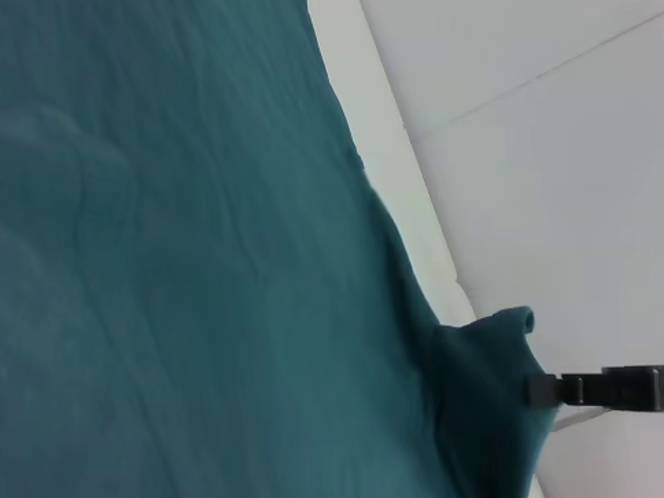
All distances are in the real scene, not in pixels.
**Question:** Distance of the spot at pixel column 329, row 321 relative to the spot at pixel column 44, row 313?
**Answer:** 9.6 inches.

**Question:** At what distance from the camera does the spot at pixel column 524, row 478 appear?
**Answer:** 21.4 inches.

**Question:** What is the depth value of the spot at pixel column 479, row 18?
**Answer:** 40.1 inches.

